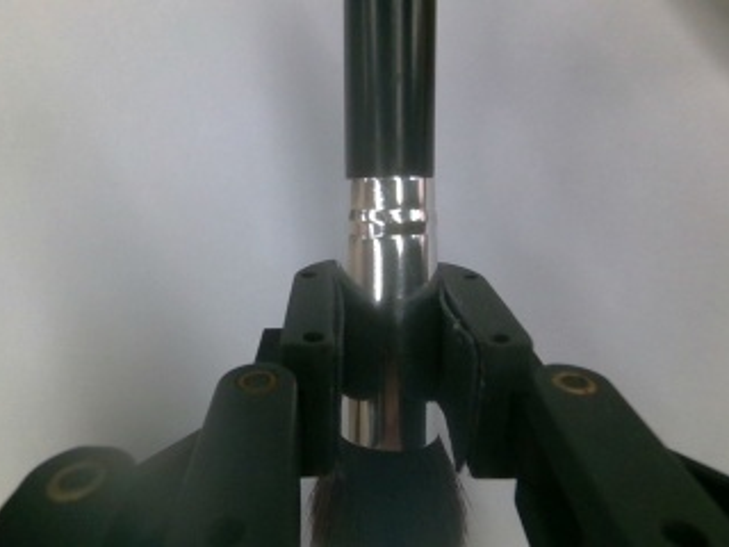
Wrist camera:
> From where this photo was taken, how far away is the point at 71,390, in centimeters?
14.2cm.
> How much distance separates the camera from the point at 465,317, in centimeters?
Around 7.3cm.
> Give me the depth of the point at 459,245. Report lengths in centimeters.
Roughly 15.2cm.
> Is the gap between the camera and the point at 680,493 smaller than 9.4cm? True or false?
True
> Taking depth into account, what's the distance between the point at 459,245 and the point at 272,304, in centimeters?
About 5.9cm.
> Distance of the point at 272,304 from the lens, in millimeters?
The depth is 148mm.
